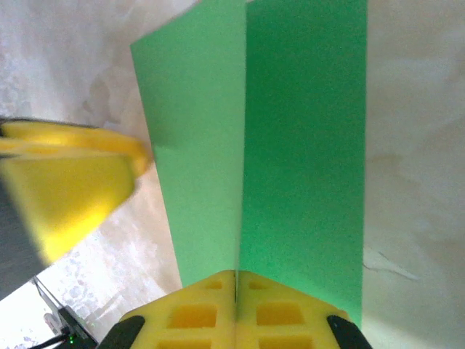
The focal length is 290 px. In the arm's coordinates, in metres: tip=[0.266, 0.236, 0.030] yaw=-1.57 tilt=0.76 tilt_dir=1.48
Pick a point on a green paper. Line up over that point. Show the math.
Green paper: pixel (302, 236)
Going straight down, the gripper lands at: (269, 258)
Gap right in the picture ≈ 0.012 m
Gap up in the picture ≈ 0.014 m
Picture right, in the arm's axes = (cos(yaw), sin(yaw)) = (cos(-1.57), sin(-1.57)) = (0.001, -1.000)
Picture up, in the arm's axes = (-sin(yaw), cos(yaw)) = (1.000, 0.001)
Move = gap right × picture right + gap up × picture up = 0.012 × (0.001, -1.000) + 0.014 × (1.000, 0.001) = (0.014, -0.012) m
Goal = tip + move = (0.266, 0.236) + (0.014, -0.012) = (0.280, 0.224) m
Distance to move = √(0.014² + (-0.012)²) = 0.018 m
Lined up before moving (within 0.02 m)? 0.018 < 0.02, so yes
